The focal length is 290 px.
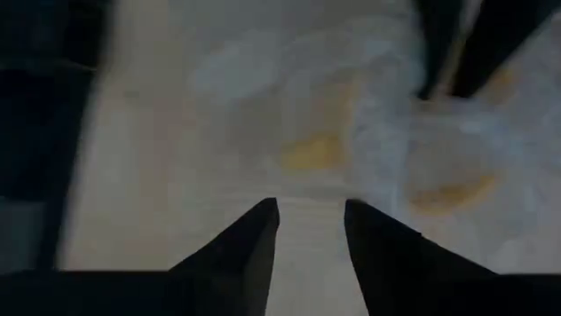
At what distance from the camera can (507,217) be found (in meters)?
0.258

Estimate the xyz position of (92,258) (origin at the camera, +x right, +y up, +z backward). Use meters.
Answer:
(-0.135, -0.073, -0.205)

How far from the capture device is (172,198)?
0.695 feet

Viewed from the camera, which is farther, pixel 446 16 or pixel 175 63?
pixel 175 63

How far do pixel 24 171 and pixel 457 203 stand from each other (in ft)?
1.100

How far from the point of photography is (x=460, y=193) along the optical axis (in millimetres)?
249

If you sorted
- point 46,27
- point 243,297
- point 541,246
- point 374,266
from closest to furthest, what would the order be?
point 243,297 → point 374,266 → point 46,27 → point 541,246

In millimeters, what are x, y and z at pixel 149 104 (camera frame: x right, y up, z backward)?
(-94, 38, -205)

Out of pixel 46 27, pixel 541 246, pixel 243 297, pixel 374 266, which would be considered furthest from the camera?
pixel 541 246

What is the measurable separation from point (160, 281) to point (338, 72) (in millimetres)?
217

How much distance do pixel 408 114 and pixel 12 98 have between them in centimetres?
28.7

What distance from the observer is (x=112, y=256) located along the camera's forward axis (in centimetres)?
20.7

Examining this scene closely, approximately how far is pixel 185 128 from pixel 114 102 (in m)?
0.052

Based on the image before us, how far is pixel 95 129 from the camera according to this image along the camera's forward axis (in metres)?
0.201

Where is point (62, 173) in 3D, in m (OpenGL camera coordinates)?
(-0.152, -0.011, -0.199)

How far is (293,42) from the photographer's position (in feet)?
0.716

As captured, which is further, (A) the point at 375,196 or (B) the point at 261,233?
(A) the point at 375,196

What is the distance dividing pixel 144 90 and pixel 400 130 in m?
0.201

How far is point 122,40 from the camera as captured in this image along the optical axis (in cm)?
19.9

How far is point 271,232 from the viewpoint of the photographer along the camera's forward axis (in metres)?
0.083

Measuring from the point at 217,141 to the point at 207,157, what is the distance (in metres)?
0.014

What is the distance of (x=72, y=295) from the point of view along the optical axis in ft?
0.115
